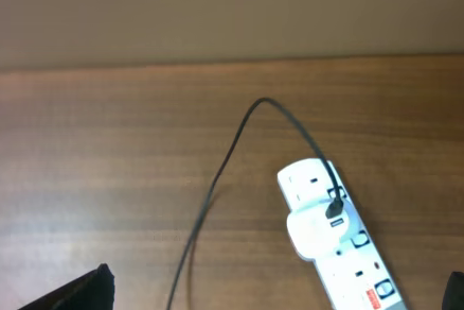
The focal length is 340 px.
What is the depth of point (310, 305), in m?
0.360
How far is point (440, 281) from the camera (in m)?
0.366
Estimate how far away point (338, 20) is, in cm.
42.4
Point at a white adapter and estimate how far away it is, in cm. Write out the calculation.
Pixel: (332, 241)
Edge pixels: (317, 270), (372, 240)
Size in the image = sqrt((372 - 317)**2 + (270 - 240)**2) = 63 px
True size ~ 6.7 cm
Distance from the camera = focal length * true size / size in the image = 340 * 6.7 / 63 = 36.2 cm
